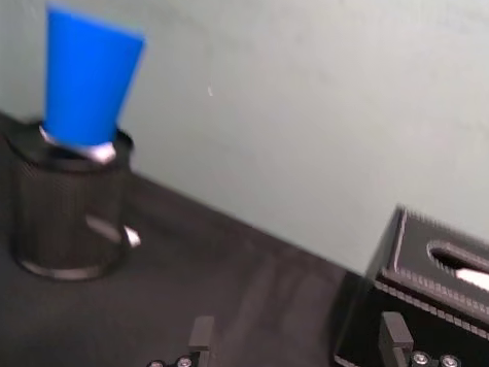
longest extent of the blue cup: 8.4 cm
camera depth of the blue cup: 25.0 cm
